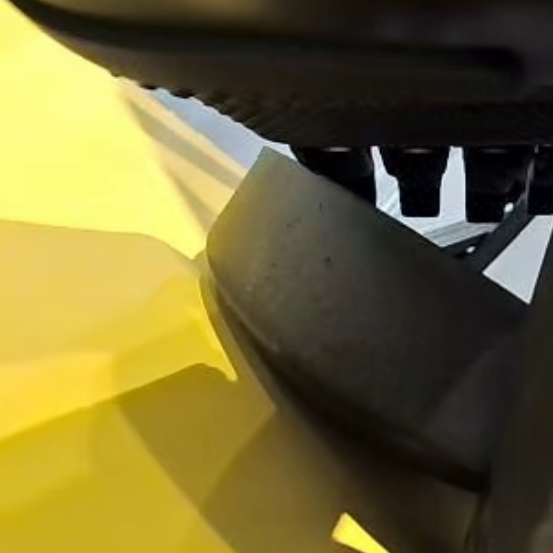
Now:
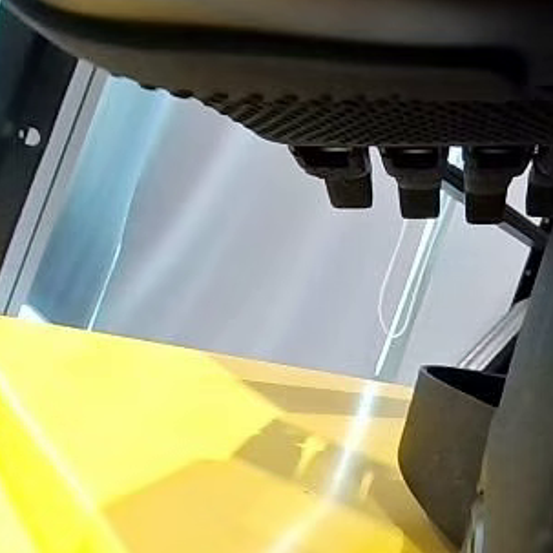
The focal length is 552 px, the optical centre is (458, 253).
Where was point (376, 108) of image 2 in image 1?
on the gripper
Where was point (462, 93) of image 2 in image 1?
on the gripper
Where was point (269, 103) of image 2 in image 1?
on the gripper
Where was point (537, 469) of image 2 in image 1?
on the gripper
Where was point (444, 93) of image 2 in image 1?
on the gripper
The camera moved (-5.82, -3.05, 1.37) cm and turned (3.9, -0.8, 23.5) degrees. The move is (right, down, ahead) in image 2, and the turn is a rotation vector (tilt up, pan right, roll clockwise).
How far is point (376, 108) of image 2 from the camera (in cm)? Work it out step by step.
In image 1: it moves with the camera, so can't triangulate
Estimated depth ~ 7.3 cm
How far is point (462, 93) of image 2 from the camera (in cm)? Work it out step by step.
In image 1: it moves with the camera, so can't triangulate
Estimated depth ~ 6.0 cm
